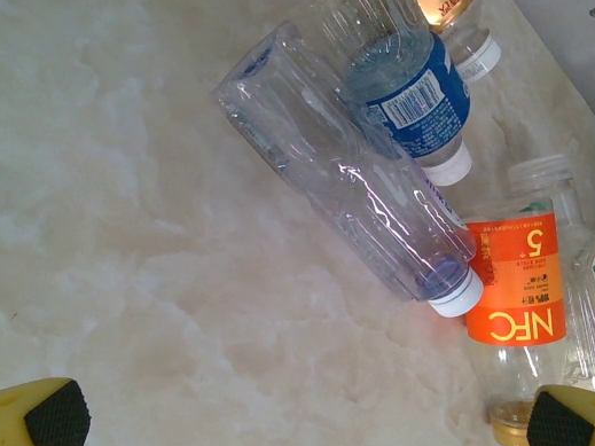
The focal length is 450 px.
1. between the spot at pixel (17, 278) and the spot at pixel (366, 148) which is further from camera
The spot at pixel (366, 148)
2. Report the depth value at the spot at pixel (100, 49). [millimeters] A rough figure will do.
Roughly 210 mm
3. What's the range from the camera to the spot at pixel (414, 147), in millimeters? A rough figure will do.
Roughly 250 mm
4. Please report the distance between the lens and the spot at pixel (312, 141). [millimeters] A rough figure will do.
Roughly 222 mm
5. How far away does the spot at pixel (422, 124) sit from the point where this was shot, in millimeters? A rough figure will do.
Roughly 238 mm
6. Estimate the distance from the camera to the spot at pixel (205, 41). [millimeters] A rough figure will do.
Roughly 237 mm
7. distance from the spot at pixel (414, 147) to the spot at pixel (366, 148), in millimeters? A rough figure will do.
Roughly 39 mm
